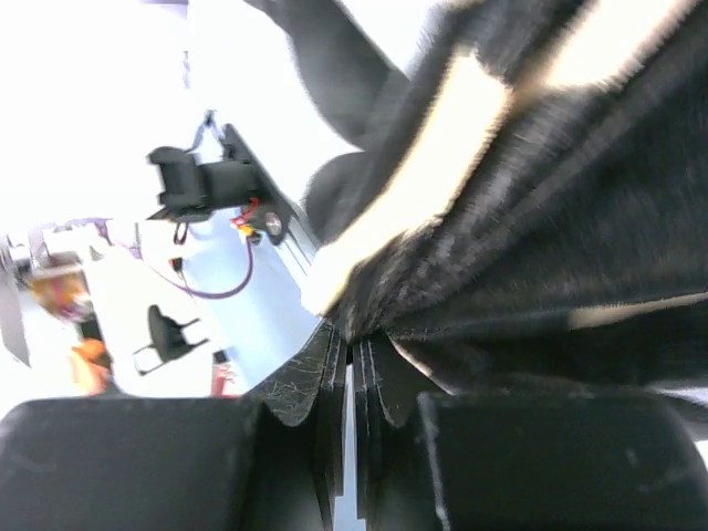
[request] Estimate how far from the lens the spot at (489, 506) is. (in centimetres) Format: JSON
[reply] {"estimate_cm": 2.9}
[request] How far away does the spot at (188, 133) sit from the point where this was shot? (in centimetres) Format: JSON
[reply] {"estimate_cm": 82.1}
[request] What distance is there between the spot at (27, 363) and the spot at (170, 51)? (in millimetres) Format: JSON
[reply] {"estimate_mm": 689}
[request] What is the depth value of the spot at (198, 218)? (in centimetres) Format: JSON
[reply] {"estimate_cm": 58.2}
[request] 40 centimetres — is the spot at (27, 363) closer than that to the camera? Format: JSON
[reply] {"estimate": false}
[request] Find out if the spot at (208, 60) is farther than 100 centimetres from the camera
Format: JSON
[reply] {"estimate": false}
